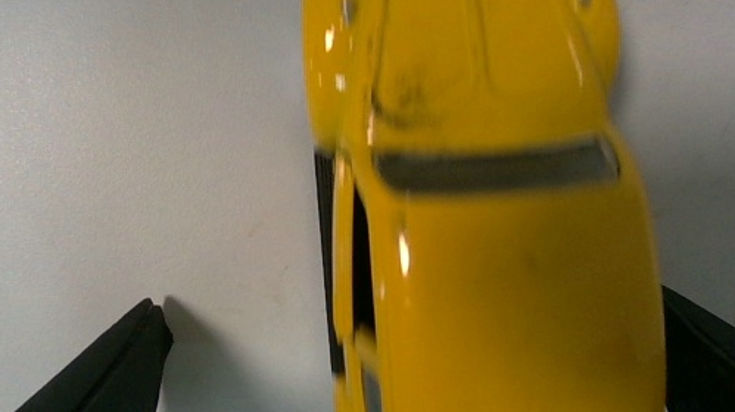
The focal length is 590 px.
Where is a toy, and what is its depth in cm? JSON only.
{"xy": [485, 246], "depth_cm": 6.8}
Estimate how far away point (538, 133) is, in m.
0.075
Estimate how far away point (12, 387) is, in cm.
10.6
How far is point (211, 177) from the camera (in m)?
0.103
